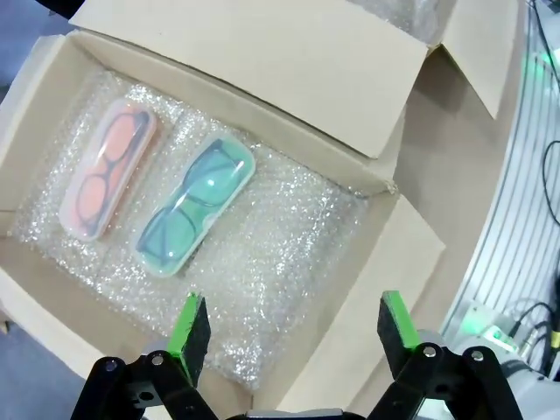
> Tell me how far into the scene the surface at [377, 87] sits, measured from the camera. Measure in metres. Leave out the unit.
0.235
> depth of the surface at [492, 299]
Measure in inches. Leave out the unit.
19.3
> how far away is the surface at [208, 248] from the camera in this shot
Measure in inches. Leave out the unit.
13.2
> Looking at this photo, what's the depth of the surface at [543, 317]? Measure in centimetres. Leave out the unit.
48.9
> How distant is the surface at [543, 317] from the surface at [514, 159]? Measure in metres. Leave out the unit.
0.349
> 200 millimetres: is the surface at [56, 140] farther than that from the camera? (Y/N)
Y
